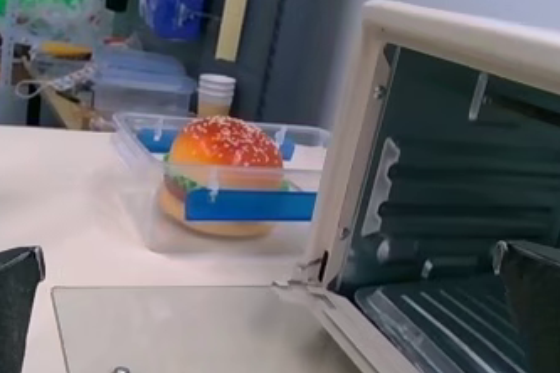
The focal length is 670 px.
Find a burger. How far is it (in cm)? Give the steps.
Position in the image: (222, 153)
Endpoints: (167, 164), (275, 189)
Size in pixels = √((275 − 167)² + (189 − 164)²) = 111 px
Actual size ≈ 7.8 cm
Depth = focal length × actual size / size in pixels = 670 × 7.8 / 111 = 47.1 cm
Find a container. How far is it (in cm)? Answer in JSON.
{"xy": [274, 202], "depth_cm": 47.9}
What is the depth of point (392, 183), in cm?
36.7
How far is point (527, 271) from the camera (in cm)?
9.5
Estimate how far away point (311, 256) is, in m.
0.37
